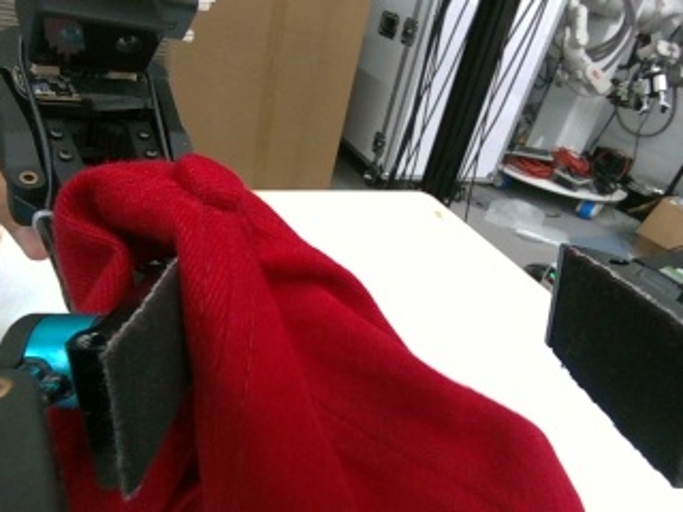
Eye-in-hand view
The point at (410, 295) appears at a camera distance of 0.480 meters.
Comparing how far the point at (622, 190) and the point at (592, 331) are from the camera, the farther is the point at (622, 190).
The distance from the point at (622, 190) to the point at (319, 112) is 2.202 meters.
Of the point at (146, 374) and the point at (293, 178), the one nearer the lens is the point at (146, 374).
The estimated depth of the point at (427, 436) from the camera is 0.086 meters.
Looking through the camera, the point at (319, 112) is about 2.053 meters away.
The real-world distance between the point at (293, 178) and the point at (410, 295) is approximately 1.772 meters.
